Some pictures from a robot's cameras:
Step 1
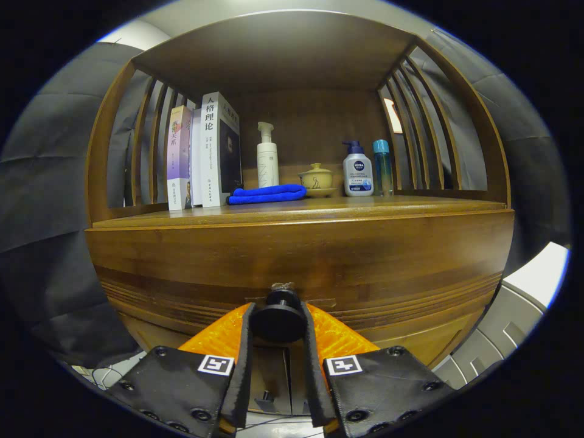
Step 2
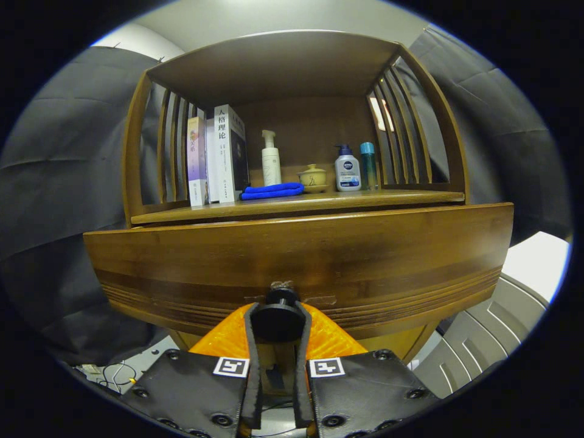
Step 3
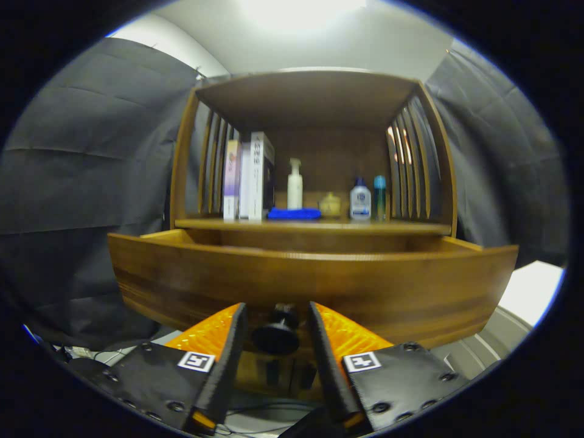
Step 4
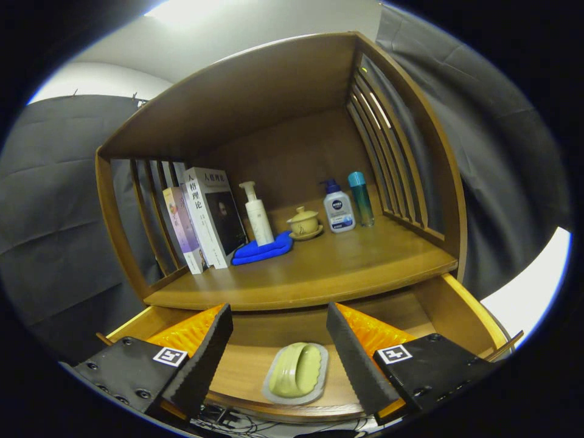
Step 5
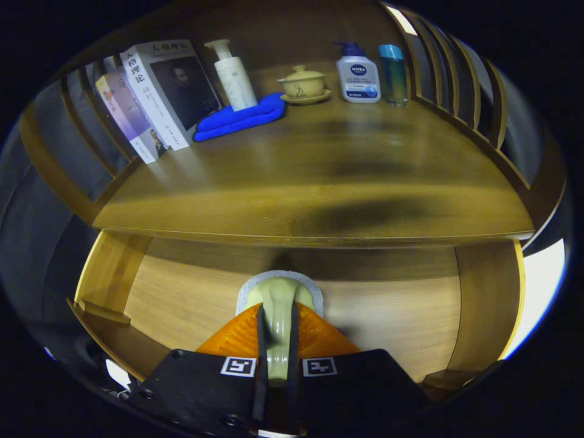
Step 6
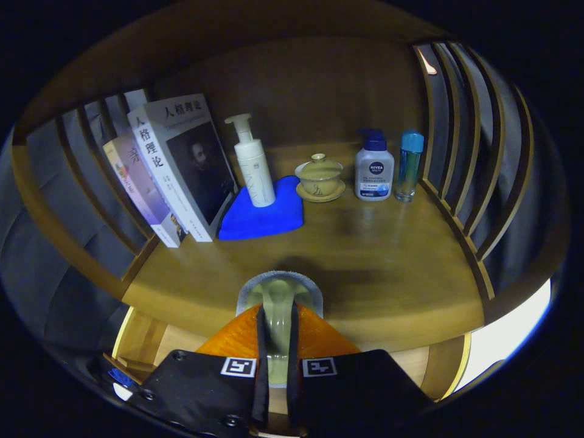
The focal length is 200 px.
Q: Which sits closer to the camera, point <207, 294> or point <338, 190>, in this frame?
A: point <207, 294>
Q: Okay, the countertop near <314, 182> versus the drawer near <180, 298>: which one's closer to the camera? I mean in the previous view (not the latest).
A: countertop
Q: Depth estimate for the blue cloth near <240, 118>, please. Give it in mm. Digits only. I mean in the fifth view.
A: 237
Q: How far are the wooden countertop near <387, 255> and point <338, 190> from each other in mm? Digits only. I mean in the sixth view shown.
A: 159
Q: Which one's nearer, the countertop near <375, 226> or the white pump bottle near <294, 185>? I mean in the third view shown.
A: countertop
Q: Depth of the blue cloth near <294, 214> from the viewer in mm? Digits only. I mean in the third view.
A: 509
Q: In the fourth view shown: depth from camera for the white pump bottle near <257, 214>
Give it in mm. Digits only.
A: 468
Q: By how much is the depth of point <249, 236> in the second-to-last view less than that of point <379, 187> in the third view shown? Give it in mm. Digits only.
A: 418
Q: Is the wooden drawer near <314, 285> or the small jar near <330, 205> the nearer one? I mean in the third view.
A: wooden drawer
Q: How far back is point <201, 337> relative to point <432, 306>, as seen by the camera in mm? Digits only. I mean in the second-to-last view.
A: 27
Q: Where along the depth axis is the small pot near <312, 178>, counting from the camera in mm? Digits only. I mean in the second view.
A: 481
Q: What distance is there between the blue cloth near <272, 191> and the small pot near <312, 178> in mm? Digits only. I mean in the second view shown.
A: 118
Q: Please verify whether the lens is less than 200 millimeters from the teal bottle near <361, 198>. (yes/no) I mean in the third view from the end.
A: no
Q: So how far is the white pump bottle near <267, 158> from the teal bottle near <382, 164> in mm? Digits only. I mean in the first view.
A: 245
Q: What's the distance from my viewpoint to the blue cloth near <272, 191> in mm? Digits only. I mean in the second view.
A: 425
